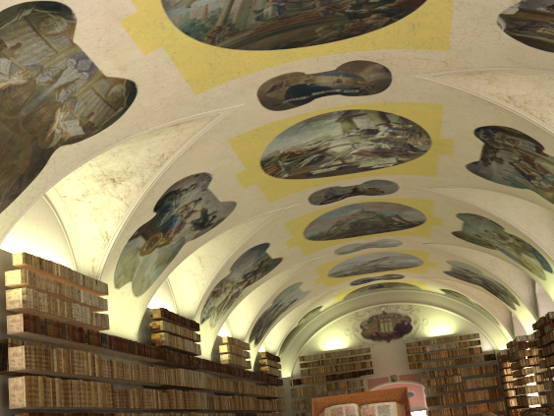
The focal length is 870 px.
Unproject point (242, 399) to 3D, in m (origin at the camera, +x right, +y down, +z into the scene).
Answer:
(-1.19, 6.51, 29.66)

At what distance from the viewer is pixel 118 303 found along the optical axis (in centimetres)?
1912

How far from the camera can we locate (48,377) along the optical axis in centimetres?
1502

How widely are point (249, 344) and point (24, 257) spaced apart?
21.2m

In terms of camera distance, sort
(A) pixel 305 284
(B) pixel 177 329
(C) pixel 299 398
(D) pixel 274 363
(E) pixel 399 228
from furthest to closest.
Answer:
(C) pixel 299 398 → (D) pixel 274 363 → (A) pixel 305 284 → (E) pixel 399 228 → (B) pixel 177 329

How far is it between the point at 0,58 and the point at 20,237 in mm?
5091

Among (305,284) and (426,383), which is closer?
(305,284)

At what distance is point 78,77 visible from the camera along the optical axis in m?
12.2

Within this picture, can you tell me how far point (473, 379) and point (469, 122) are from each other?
25.0m

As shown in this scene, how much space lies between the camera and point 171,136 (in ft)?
52.5

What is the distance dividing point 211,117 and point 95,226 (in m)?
3.52

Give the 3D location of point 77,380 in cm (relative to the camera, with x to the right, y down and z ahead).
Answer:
(-375, 323, 1633)

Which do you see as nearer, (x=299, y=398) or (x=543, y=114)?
(x=543, y=114)

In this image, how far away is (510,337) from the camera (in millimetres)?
39548

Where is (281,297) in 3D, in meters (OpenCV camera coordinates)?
(0.17, 3.45, 33.67)

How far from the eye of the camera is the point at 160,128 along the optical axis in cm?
1517

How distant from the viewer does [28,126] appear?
40.6 feet

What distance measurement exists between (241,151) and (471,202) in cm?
808

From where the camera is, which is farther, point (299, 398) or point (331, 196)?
point (299, 398)

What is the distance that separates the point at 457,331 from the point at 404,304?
2.77 m

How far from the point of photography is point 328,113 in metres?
17.2

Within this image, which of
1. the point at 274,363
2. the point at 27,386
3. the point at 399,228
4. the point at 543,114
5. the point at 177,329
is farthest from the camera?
the point at 274,363

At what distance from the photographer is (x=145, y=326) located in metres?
21.9
